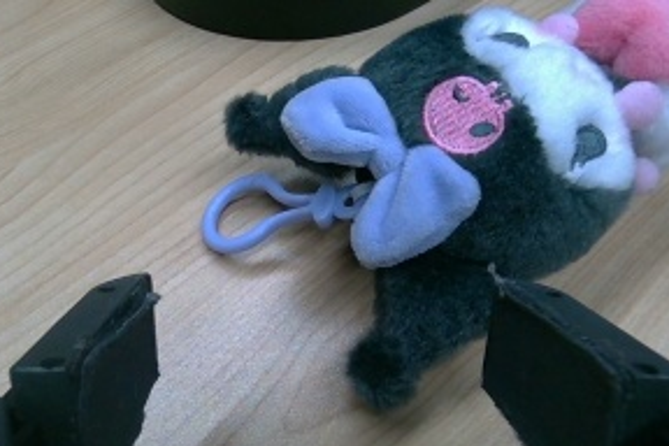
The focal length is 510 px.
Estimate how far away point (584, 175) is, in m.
0.11
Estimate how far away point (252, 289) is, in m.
0.14
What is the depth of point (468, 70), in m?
0.11
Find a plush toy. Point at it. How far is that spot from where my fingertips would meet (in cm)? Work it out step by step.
Where the fingertips would meet: at (317, 312), depth ~ 11.4 cm
Plush toy: at (470, 131), depth ~ 11.0 cm
Forward = object depth - fingertip depth = 11.0 - 11.4 = -0.4 cm
Right of the fingertips ~ 3.3 cm
Down from the fingertips ~ -4.0 cm
Straight-line distance = sqrt(forward**2 + right**2 + down**2) = sqrt((-0.4)**2 + 3.3**2 + (-4.0)**2) = 5.2 cm
